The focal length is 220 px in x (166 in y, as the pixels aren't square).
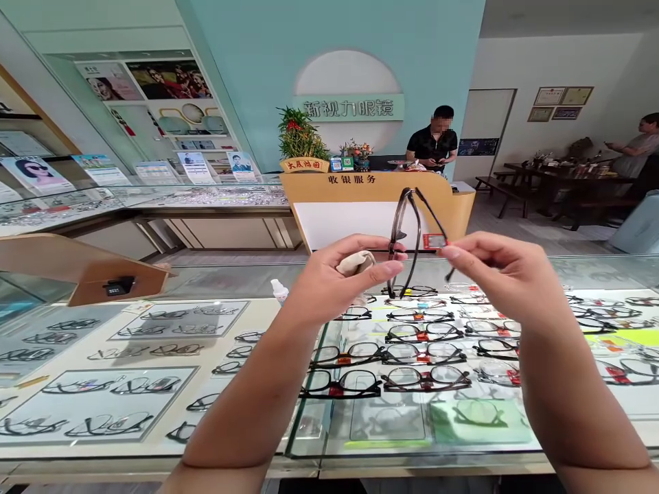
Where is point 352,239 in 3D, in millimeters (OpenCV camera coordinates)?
(23, -10, 219)

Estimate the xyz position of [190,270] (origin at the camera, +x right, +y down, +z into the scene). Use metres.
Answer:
(-0.599, 0.143, 1.198)

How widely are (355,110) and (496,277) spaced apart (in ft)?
9.292

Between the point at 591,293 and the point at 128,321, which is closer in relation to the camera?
the point at 591,293

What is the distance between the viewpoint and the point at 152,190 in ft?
9.579

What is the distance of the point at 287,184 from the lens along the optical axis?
67.62 inches

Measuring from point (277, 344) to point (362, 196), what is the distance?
1534mm

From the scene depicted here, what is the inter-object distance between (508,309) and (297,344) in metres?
0.198

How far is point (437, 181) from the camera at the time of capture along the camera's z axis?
1400 mm

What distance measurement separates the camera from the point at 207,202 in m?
2.283

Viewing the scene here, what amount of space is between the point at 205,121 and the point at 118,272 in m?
2.704

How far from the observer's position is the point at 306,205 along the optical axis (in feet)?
5.692

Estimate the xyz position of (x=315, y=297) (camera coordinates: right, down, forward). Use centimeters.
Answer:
(-1.1, 5.9, 20.5)

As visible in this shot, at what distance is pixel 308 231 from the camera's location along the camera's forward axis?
1902 mm

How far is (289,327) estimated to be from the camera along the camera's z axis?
0.215 meters

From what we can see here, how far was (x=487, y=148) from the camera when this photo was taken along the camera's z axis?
3.354 meters

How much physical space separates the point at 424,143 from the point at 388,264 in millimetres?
2234

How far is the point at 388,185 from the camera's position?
4.868ft

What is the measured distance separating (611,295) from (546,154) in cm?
344.8
